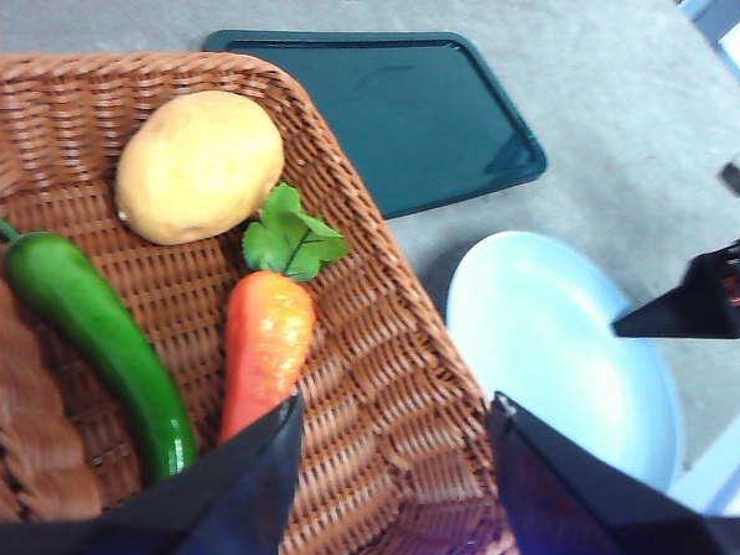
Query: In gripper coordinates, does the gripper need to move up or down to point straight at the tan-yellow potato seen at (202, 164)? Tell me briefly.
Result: Go up.
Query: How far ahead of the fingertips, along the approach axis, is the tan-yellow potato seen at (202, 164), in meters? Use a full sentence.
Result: Counting only the direction the gripper points, the tan-yellow potato seen at (202, 164) is ahead of the jaw tips by 0.153 meters.
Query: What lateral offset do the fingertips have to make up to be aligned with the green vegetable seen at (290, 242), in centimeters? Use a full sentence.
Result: The horizontal offset in the image from the tool tip to the green vegetable seen at (290, 242) is 5.3 centimeters to the left.
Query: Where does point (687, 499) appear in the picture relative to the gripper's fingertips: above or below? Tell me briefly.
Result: In the picture, point (687, 499) is below the gripper's fingertips.
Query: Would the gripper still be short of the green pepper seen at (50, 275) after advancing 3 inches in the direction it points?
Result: Yep
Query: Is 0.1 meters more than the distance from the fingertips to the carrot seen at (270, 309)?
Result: Nope
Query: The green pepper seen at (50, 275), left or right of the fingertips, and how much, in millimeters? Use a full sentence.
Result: I need to move sideways to line up with the green pepper seen at (50, 275), and the move is 145 millimeters to the left.
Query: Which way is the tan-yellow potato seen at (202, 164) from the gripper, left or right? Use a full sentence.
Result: Relative to the gripper, the tan-yellow potato seen at (202, 164) is on the left.
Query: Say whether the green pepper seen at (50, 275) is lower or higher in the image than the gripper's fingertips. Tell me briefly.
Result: The green pepper seen at (50, 275) is higher in the image.
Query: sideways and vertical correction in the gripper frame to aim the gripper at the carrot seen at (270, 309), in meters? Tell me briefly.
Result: Move 0.060 meters to the left and 0.026 meters down.
